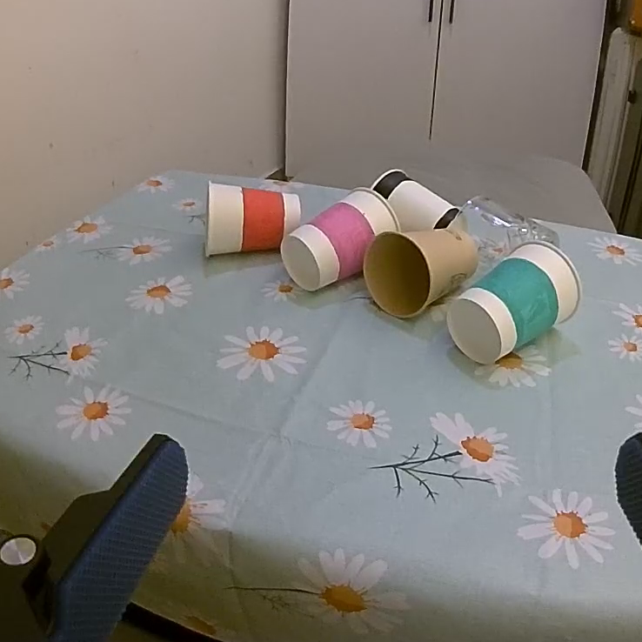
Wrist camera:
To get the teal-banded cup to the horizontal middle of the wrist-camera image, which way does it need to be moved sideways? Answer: left
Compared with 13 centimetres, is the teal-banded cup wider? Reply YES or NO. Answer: NO
